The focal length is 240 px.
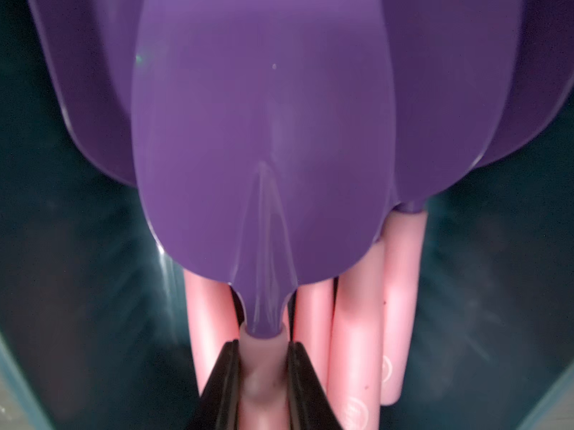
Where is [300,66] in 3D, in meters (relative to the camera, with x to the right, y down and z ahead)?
(0.003, -0.034, 0.060)

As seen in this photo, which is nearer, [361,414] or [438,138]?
[438,138]

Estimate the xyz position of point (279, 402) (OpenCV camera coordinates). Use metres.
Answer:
(-0.003, 0.056, 0.077)

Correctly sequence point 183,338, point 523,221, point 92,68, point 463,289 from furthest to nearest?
point 183,338 > point 463,289 > point 523,221 > point 92,68

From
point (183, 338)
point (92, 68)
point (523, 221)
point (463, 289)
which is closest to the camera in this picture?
point (92, 68)

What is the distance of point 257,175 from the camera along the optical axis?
0.065 m

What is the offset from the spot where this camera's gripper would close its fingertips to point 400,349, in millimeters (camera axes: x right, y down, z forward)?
(57, 5, 17)

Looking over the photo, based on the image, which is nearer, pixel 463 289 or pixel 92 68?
pixel 92 68

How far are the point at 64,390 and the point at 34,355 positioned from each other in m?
0.019

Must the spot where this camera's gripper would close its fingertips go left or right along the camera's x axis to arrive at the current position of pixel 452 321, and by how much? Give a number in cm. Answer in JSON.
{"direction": "right", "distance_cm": 8.1}

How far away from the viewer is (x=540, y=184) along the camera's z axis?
0.085 m

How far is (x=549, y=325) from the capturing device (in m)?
0.081

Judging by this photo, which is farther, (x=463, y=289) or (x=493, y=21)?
(x=463, y=289)

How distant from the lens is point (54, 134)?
0.063 metres

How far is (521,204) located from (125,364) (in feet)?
0.563

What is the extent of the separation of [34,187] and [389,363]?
14.6 centimetres

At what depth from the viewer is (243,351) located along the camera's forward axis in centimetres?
7.3

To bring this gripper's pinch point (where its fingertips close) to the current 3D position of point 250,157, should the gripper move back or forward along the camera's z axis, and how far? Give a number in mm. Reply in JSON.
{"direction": "back", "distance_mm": 31}

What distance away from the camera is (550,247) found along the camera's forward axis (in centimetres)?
8.2

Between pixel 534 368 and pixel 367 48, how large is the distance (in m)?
0.105

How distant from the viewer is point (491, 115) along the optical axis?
7.2cm

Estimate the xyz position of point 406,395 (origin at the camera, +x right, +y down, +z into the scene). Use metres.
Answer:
(0.065, 0.093, 0.138)

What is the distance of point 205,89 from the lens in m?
0.059

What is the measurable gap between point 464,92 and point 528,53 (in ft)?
0.055

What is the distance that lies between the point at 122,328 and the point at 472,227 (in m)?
0.158

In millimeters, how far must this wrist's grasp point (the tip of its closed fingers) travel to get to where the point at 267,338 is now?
28

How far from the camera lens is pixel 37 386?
66 mm
